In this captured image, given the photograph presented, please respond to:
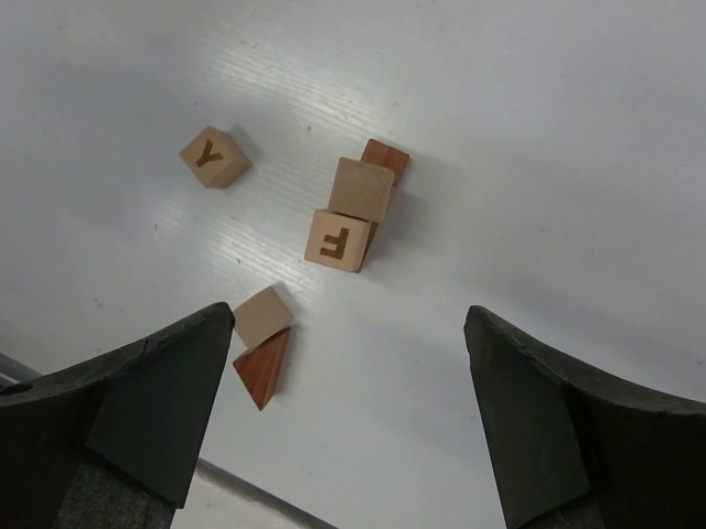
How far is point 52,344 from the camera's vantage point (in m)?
0.363

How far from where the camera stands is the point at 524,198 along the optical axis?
0.982 feet

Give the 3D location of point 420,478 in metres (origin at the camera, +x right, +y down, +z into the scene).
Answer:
(0.046, 0.169, 0.337)

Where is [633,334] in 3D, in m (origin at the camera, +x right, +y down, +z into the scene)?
(0.191, 0.051, 0.302)

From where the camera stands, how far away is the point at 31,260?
354 millimetres

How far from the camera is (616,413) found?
6.1 cm

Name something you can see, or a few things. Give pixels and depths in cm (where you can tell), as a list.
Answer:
- plain tan wooden block (361, 190): 24.0 cm
- reddish-brown wooden bar (386, 160)

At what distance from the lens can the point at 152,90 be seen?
32.2cm

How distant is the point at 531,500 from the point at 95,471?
8.6cm

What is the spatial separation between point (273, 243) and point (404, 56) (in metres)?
0.162

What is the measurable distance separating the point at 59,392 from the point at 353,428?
0.290 metres

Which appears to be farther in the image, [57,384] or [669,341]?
[669,341]

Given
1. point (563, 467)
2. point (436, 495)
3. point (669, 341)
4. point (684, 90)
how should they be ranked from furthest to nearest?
point (436, 495) → point (669, 341) → point (684, 90) → point (563, 467)

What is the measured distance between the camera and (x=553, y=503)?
0.082 meters

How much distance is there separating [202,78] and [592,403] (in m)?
0.331

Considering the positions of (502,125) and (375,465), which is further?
(375,465)

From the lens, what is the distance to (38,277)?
0.356 meters

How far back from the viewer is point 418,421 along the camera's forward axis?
1.086 ft
